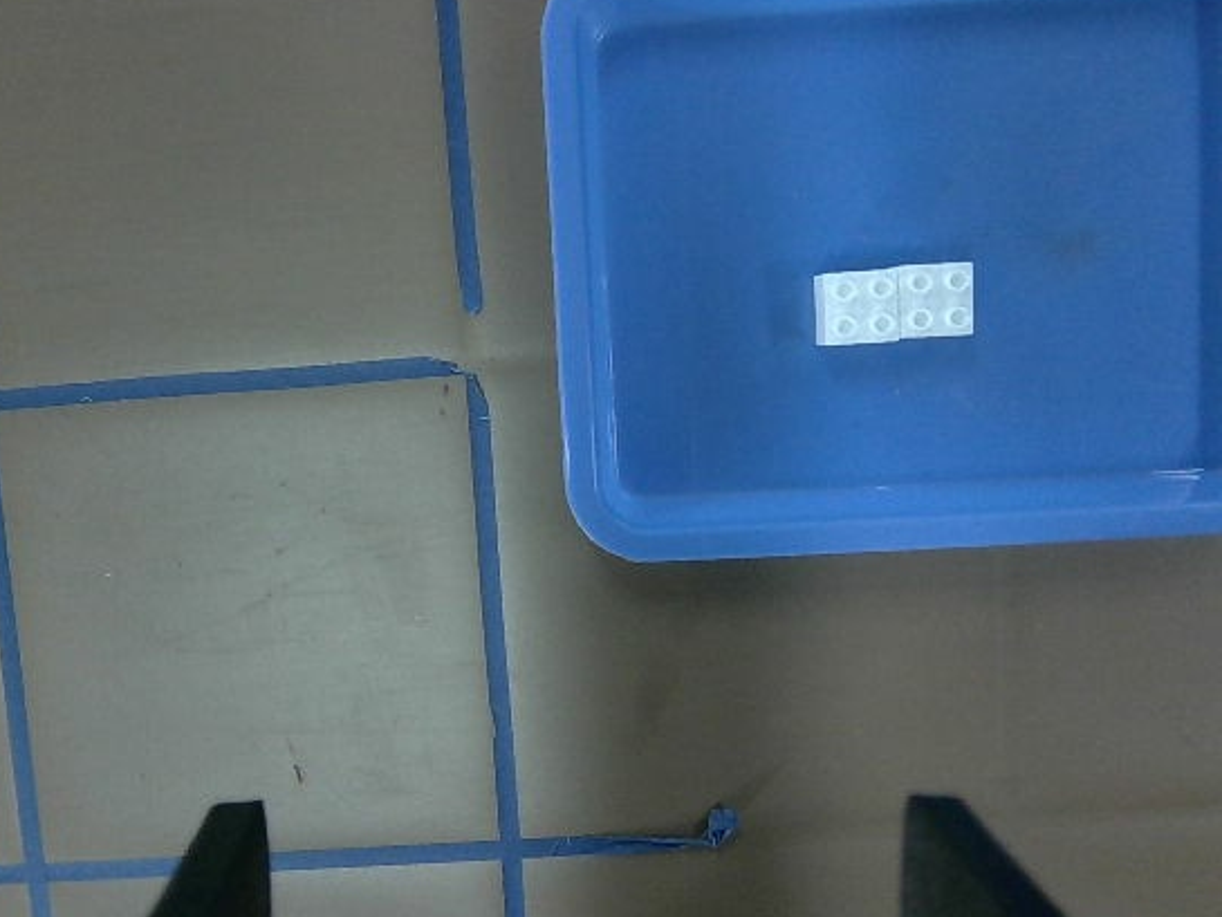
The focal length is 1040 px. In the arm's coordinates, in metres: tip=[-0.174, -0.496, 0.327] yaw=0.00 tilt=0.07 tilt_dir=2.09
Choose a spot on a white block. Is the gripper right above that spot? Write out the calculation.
White block: at (936, 292)
Where the gripper would land: (566, 518)
Error right in the image ≈ 0.164 m
Error up in the image ≈ 0.101 m
Image right, in the arm's axes = (cos(yaw), sin(yaw)) = (cos(0.00), sin(0.00)) = (1.000, 0.000)
Image up, in the arm's axes = (-sin(yaw), cos(yaw)) = (0.000, 1.000)
Move = error right × image right + error up × image up = 0.164 × (1.000, 0.000) + 0.101 × (0.000, 1.000) = (0.164, 0.101) m
Target = tip + move = (-0.174, -0.496) + (0.164, 0.101) = (-0.010, -0.395) m
Distance to move = √(0.164² + 0.101²) = 0.193 m
Lined up (within 0.02 m)? 0.193 ≥ 0.02, so no
